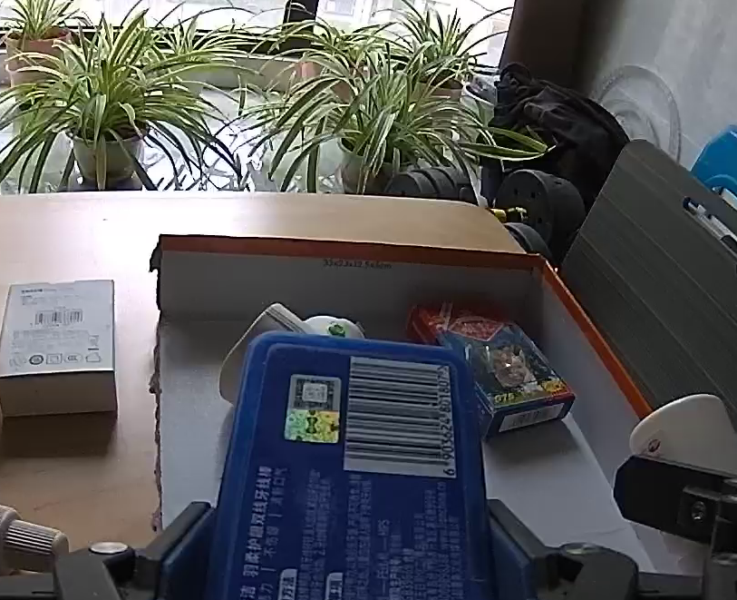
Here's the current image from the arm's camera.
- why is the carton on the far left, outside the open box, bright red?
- It isn't red, that carton is white with a barcode and small printed symbols.
- What distance separates the blue rectangular box at (353,513) from the camera, in cm?
- about 12.8 cm
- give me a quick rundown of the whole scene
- A gripper is holding a blue package with a barcode over a shallow open box on a wooden tabletop. The box has a colorful small carton and a white item in it, and a white carton sits outside it. Potted plants line the window behind, with dark bags or gear and a grey panel on the right.
- Please tell me the depth of the orange-rimmed tray at (584,324) as seen from the camera. Give it in cm.
- about 36.0 cm
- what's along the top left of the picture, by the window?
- potted spider plants
